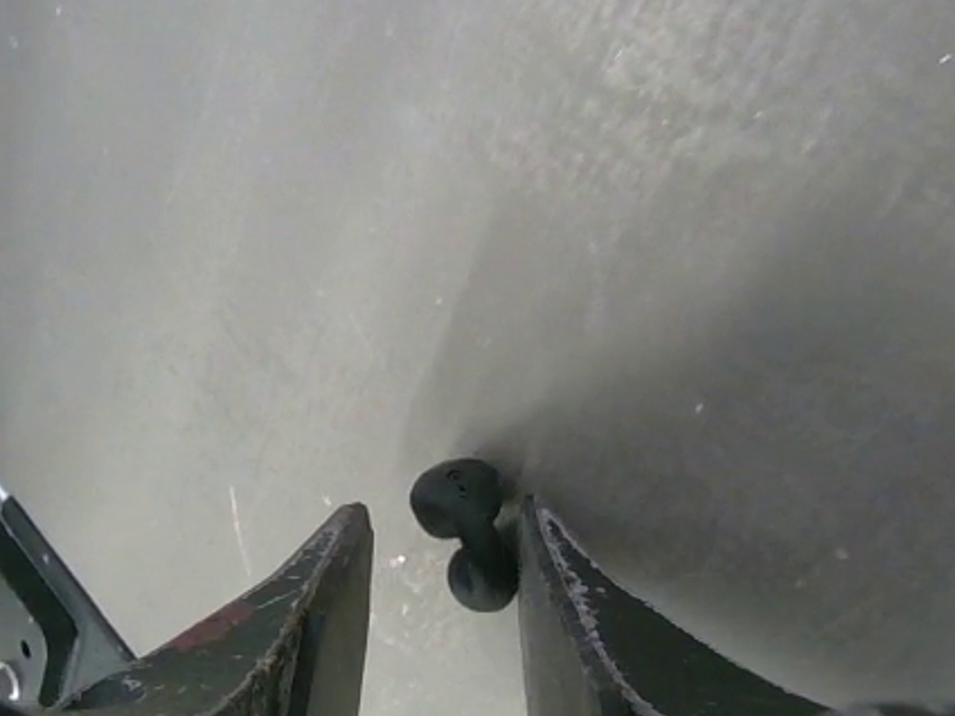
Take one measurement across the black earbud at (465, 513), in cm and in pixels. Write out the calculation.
Physical size ≈ 2.7 cm
Opposite edges: (441, 463), (509, 602)
Apparent size = √((509 - 441)² + (602 - 463)²) = 155 px
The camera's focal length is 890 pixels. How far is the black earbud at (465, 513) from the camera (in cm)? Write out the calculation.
Distance from the camera = focal length × physical size / apparent size = 890 × 2.7 / 155 = 15.5 cm
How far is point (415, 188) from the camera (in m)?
0.152
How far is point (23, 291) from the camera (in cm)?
24.3
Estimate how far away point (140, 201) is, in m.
0.201
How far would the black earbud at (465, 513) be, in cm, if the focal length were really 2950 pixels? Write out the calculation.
Distance from the camera = focal length × physical size / apparent size = 2950 × 2.7 / 155 = 51.4 cm
